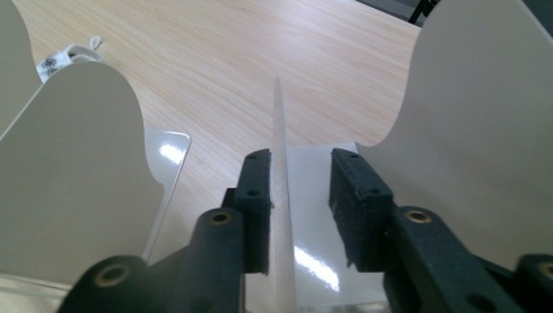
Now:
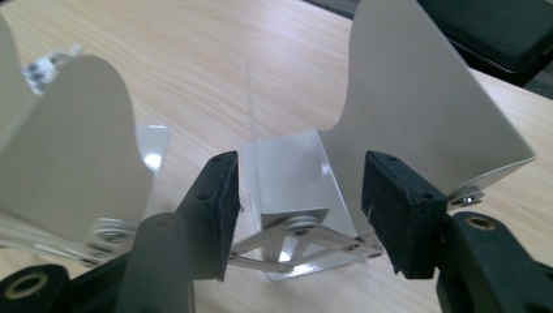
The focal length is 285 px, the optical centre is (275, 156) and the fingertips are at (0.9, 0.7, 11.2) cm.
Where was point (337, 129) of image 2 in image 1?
[383, 144]
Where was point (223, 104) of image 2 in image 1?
[250, 105]
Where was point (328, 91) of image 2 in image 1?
[364, 94]
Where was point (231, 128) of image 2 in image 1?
[259, 132]
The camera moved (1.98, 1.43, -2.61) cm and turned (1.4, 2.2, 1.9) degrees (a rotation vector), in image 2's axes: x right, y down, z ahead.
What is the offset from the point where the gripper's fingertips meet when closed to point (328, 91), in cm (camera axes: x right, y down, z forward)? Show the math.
Same point in image 1: (364, 94)
Lens distortion: small
Corrected for the turn = (364, 94) rotated by (-1.4, -2.2, -1.9) degrees = (350, 99)
Parallax in x = 350 - 328 = 22 px
Pixels from centre = 350 - 275 = 75 px
Depth = (focal length * move right - pixels from centre * move ahead) / parallax = (285 * 1.98 - 75 * (-2.61)) / 22 = (564.3 - (-195.75)) / 22 = 760.05 / 22 = 34.5 cm
Right of the camera = (x - centre x) * depth / focal length = (328 - 275) * 34.5 / 285 = 6.4 cm
Down from the camera = (y - centre y) * depth / focal length = (91 - 156) * 34.5 / 285 = -7.9 cm
Offset = (right, down, depth) - fingertips = (6.4, -7.9, 34.5) - (0.9, 0.7, 11.2) = (5.5, -8.6, 23.3) cm
Between the fingers? no
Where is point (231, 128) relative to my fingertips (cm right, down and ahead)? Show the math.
Same point in image 1: (259, 132)
Lens distortion: small
Corrected for the turn = (259, 132) rotated by (-1.4, -2.2, -1.9) degrees = (247, 140)
Parallax in x = 247 - 231 = 16 px
Pixels from centre = 247 - 275 = -28 px
Depth = (focal length * move right - pixels from centre * move ahead) / parallax = (285 * 1.98 - (-28) * (-2.61)) / 16 = (564.3 - 73.08) / 16 = 491.22 / 16 = 30.7 cm
Right of the camera = (x - centre x) * depth / focal length = (231 - 275) * 30.7 / 285 = -4.7 cm
Down from the camera = (y - centre y) * depth / focal length = (128 - 156) * 30.7 / 285 = -3.0 cm
Offset = (right, down, depth) - fingertips = (-4.7, -3.0, 30.7) - (0.9, 0.7, 11.2) = (-5.6, -3.7, 19.5) cm
Between the fingers? no
